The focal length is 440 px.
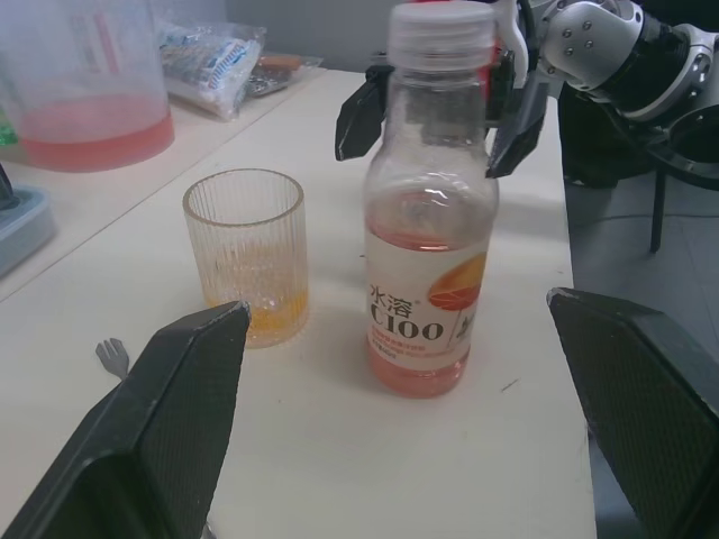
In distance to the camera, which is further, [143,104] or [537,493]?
[143,104]

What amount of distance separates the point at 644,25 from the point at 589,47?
34 millimetres

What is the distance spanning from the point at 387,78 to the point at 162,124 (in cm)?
36.6

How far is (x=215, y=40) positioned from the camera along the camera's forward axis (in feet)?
1.963

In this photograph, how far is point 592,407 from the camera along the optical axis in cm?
8.3

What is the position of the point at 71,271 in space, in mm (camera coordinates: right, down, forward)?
(-223, 2, 343)

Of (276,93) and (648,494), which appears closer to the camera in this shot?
(648,494)

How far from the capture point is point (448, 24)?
0.519 ft

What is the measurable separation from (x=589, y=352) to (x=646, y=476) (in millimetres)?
23

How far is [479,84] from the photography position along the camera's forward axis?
0.580 ft

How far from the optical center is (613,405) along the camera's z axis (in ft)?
0.249

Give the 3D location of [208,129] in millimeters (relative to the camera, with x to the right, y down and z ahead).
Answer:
(-188, -175, 556)

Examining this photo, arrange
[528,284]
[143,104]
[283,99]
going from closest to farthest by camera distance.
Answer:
[528,284]
[143,104]
[283,99]

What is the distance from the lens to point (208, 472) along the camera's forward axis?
0.241 ft

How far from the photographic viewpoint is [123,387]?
0.063 metres

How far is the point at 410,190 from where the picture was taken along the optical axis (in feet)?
0.632

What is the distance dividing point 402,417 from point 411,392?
1.5 cm

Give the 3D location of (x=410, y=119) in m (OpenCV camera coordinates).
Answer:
(0.022, -0.062, 0.185)

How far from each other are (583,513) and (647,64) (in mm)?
271

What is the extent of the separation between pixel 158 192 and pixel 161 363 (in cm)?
42.1

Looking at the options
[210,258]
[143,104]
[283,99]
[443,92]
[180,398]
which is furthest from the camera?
[283,99]

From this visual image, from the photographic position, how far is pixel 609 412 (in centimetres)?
7.7

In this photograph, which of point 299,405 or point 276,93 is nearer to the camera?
point 299,405
